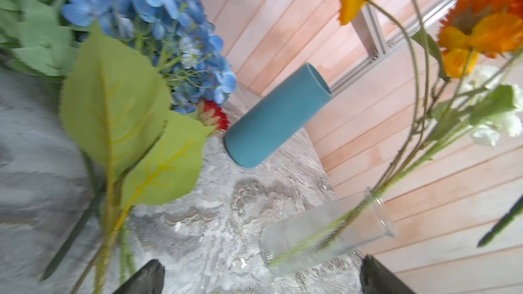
how far do the fingers have to go forward to get to the red bloom seen at (215, 114)
Answer in centimeters.

27.1

left or right to line up w/ the blue hydrangea seen at (165, 15)?

left

Current distance from fingertips to the teal vase seen at (277, 117), in centimeters?

28.1

What direction, left or right, puts the gripper in line with the red bloom seen at (215, 114)?

left

At what distance from the camera does the blue hydrangea seen at (165, 15) appear, in centimeters?

22.4

